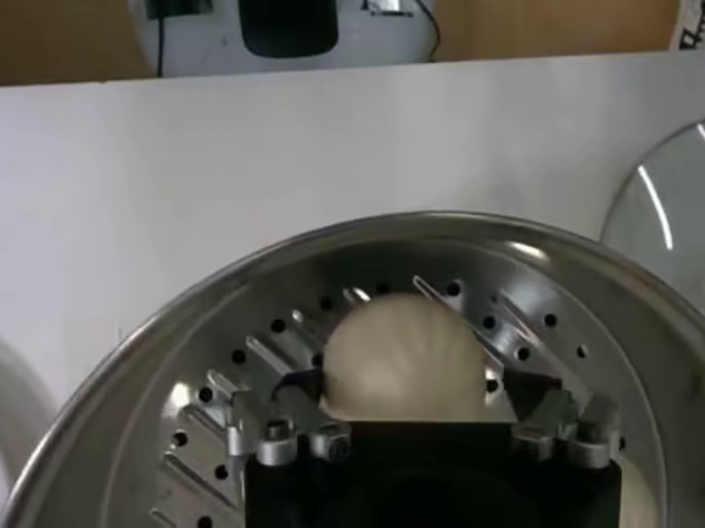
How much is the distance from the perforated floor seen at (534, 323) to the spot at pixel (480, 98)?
22.8 centimeters.

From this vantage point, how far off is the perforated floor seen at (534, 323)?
23.6 centimeters.

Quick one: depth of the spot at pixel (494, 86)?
39.0 centimeters.

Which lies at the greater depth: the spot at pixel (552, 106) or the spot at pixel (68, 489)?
The spot at pixel (552, 106).

